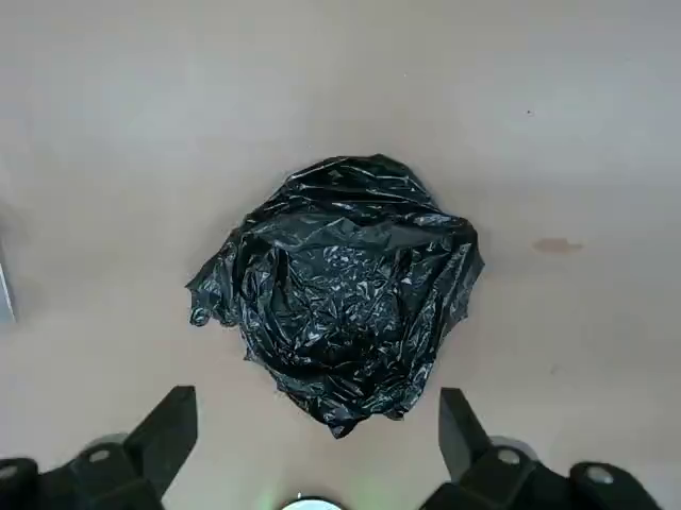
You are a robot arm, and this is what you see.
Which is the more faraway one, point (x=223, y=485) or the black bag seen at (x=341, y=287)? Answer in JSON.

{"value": "point (x=223, y=485)"}

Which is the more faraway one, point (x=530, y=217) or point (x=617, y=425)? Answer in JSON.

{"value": "point (x=617, y=425)"}

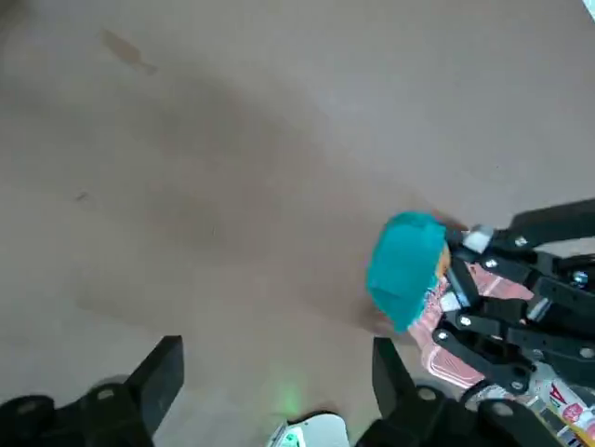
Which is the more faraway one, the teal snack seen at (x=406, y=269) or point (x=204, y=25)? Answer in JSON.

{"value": "point (x=204, y=25)"}

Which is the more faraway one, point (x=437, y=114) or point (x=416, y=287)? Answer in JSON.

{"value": "point (x=437, y=114)"}

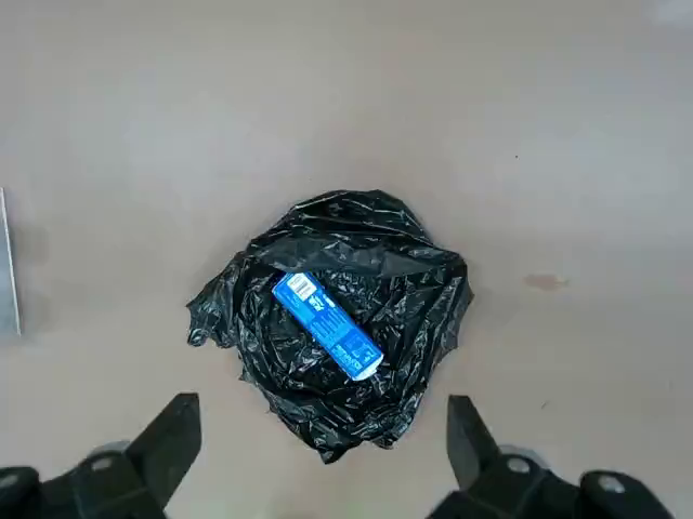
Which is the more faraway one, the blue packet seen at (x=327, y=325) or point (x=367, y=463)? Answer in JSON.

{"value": "point (x=367, y=463)"}

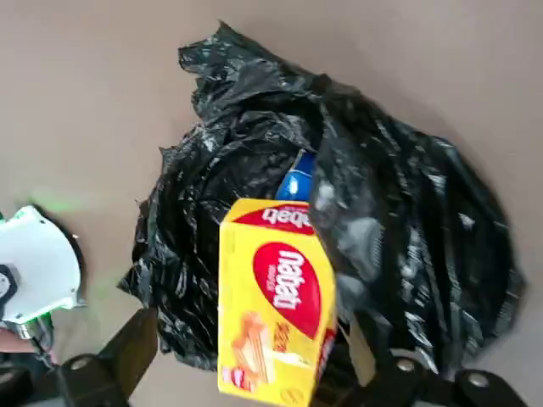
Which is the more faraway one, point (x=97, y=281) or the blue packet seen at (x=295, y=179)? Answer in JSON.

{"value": "point (x=97, y=281)"}

